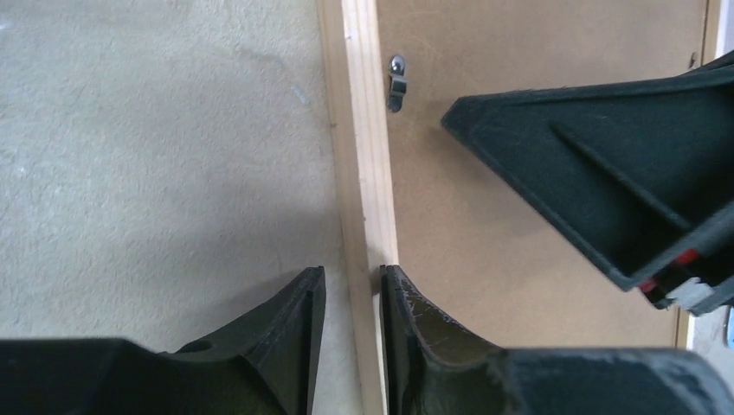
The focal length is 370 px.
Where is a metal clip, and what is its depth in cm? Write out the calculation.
Pixel: (398, 82)
Edges: (396, 112), (399, 56)
Size in pixels = √((399 - 396)² + (112 - 56)²) = 56 px
True size ≈ 2.4 cm
Distance from the camera = focal length × true size / size in pixels = 370 × 2.4 / 56 = 15.9 cm
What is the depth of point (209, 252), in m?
0.135
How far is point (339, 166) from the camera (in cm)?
15.4
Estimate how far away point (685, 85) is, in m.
0.102
